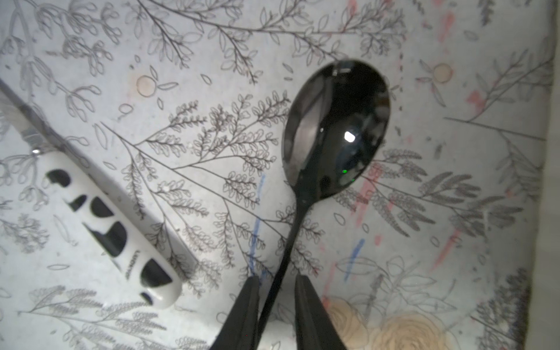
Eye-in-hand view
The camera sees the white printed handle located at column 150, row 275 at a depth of 8.3 cm.
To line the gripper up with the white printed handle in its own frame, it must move 1.5 cm up.
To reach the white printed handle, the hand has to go left.
